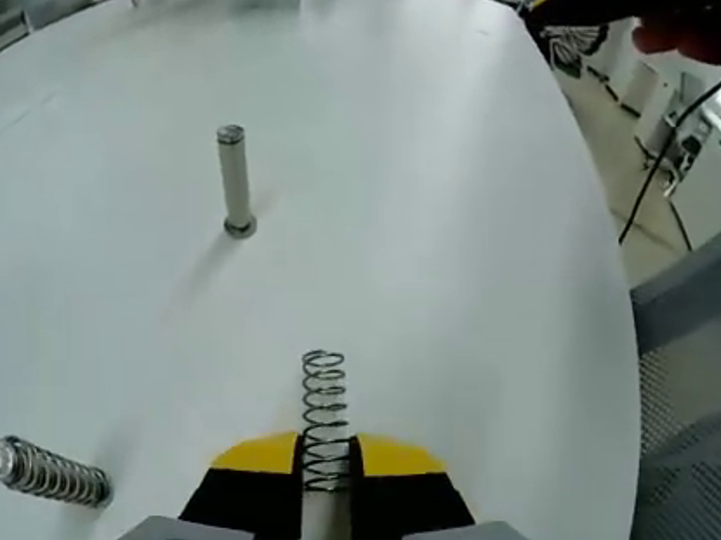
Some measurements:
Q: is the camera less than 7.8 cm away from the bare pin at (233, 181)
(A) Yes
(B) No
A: (B)
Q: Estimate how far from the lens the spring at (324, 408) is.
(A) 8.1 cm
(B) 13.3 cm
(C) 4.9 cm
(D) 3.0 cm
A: (B)
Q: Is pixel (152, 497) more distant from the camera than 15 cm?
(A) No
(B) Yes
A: (A)
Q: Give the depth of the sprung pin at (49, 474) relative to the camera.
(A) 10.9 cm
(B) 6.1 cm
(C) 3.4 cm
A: (B)
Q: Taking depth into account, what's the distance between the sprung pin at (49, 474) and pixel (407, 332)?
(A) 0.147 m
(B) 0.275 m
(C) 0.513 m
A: (A)
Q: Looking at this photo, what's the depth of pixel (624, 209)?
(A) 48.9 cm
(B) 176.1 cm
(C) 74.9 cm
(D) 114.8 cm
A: (B)
